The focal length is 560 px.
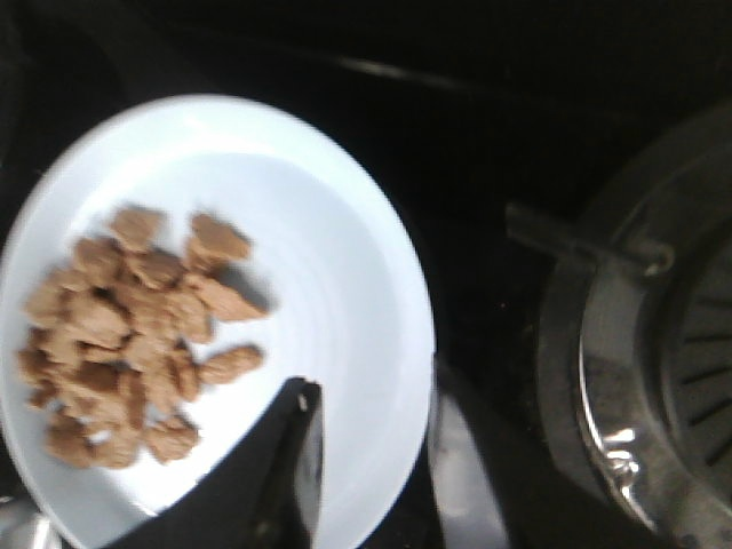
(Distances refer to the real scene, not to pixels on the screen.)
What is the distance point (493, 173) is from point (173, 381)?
148 mm

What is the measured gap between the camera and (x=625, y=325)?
0.187 metres

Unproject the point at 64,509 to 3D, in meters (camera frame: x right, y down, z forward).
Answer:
(-0.117, 0.098, 0.223)

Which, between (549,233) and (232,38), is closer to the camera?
(549,233)

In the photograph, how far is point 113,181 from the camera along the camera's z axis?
23.3 centimetres

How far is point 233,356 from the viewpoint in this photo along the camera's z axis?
22.3 cm

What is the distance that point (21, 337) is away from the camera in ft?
0.765

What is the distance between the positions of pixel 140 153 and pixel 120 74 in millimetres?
48

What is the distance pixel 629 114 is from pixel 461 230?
0.231ft

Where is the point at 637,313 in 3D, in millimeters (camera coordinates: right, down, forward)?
(90, 17, 186)

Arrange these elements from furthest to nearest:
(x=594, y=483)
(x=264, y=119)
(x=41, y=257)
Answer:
(x=41, y=257) → (x=264, y=119) → (x=594, y=483)

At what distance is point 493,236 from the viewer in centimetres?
20.6

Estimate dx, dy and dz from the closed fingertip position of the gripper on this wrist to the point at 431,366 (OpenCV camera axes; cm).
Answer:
(2.0, 0.3, 7.1)

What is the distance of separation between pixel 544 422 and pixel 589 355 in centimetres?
2.7

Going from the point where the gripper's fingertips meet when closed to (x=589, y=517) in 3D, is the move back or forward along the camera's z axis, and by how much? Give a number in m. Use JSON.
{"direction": "back", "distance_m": 0.051}

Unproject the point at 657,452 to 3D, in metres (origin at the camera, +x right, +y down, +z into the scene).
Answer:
(0.095, 0.062, 0.184)

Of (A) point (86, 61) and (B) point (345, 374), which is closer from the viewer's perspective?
(B) point (345, 374)

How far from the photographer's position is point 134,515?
0.228 m

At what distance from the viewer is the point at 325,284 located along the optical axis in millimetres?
217

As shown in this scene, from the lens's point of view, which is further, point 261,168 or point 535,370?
point 261,168

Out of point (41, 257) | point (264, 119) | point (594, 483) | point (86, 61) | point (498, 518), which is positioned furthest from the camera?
point (86, 61)

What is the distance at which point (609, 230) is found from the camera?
185mm

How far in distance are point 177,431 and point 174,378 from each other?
0.86 inches

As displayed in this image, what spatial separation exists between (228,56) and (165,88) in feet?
0.105

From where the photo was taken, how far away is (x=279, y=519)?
0.073 meters

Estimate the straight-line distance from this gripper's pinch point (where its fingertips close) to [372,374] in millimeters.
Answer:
93

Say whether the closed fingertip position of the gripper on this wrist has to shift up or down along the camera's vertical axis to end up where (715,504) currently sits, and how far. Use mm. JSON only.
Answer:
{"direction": "down", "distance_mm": 45}
